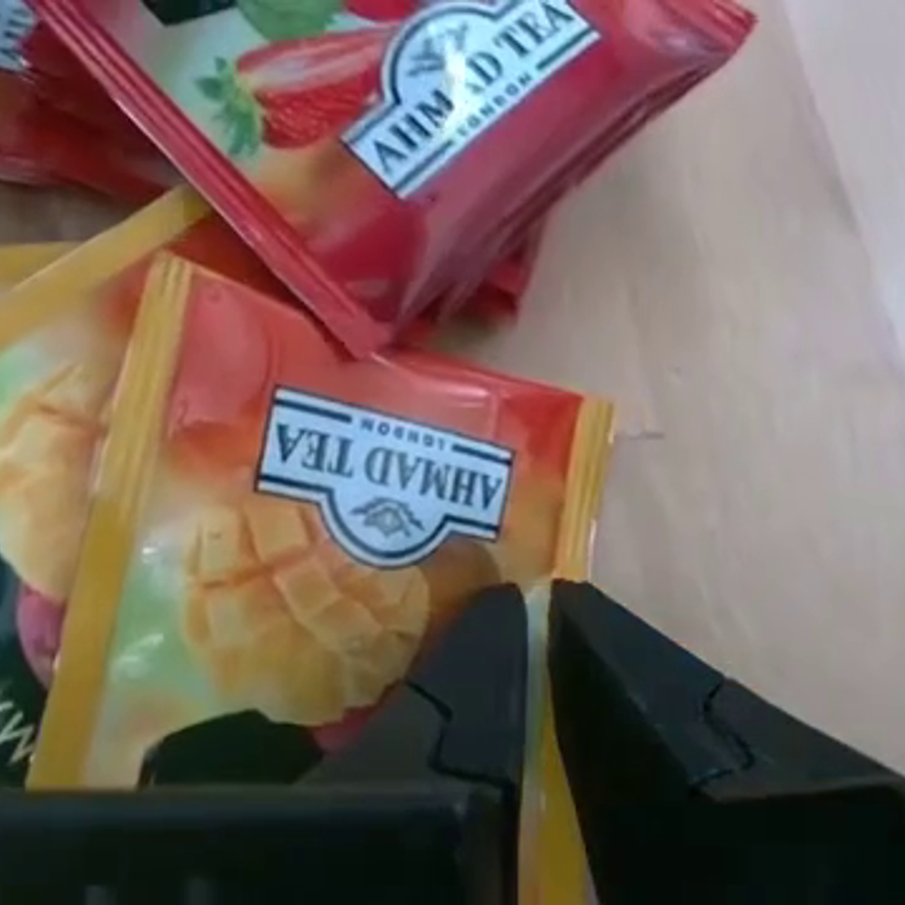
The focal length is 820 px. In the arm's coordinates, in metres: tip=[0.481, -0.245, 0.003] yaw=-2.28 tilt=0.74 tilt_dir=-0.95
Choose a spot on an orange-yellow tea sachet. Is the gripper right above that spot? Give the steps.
Orange-yellow tea sachet: at (333, 541)
Spot straight below the gripper: (527, 605)
Error right in the picture: about -0.027 m
Error up in the picture: about 0.003 m
Picture right, in the arm's axes = (cos(yaw), sin(yaw)) = (cos(-2.28), sin(-2.28)) = (-0.651, -0.759)
Picture up, in the arm's axes = (-sin(yaw), cos(yaw)) = (0.759, -0.651)
Move = error right * picture right + error up * picture up = -0.027 * (-0.651, -0.759) + 0.003 * (0.759, -0.651) = (0.020, 0.019) m
Target = tip + move = (0.481, -0.245) + (0.020, 0.019) = (0.501, -0.226) m
Length of the move = sqrt(0.020^2 + 0.019^2) = 0.028 m
Lined up (within 0.02 m)? 0.028 >= 0.02, so no
